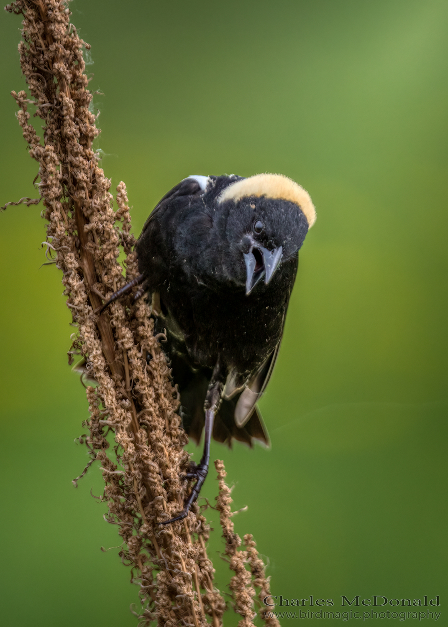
Prompt: What's the black bird's width? Roughly is fine.
Response: Approx. 5 cm.

Prompt: Could you estimate how far the black bird is from the camera? Roughly is fine.
Response: Approx. 19 cm.

